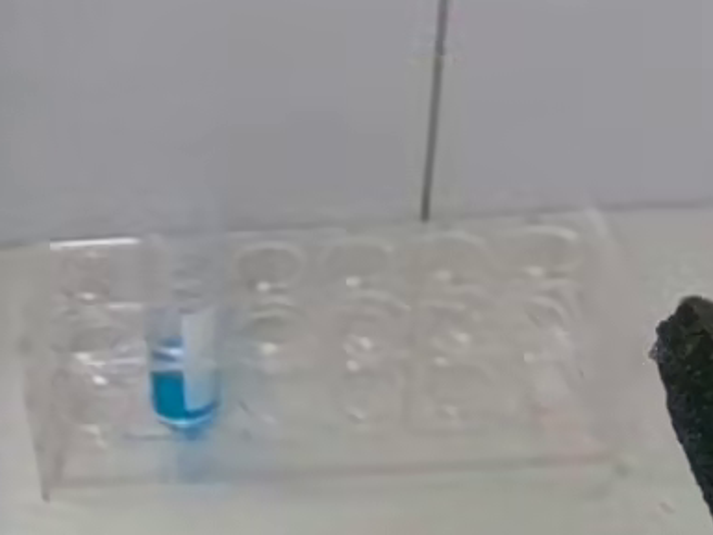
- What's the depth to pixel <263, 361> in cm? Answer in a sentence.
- The camera sees pixel <263, 361> at a depth of 54.5 centimeters.
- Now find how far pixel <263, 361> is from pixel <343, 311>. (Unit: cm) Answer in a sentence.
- The straight-line distance between pixel <343, 311> and pixel <263, 361> is 5.1 centimeters.
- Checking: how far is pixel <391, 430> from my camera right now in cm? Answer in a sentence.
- In this image, the depth of pixel <391, 430> is roughly 52.5 centimeters.
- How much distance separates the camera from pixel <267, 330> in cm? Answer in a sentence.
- From the look of it, pixel <267, 330> is 56.2 centimeters from the camera.
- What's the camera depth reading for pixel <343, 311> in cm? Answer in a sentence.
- In this image, the depth of pixel <343, 311> is roughly 57.6 centimeters.
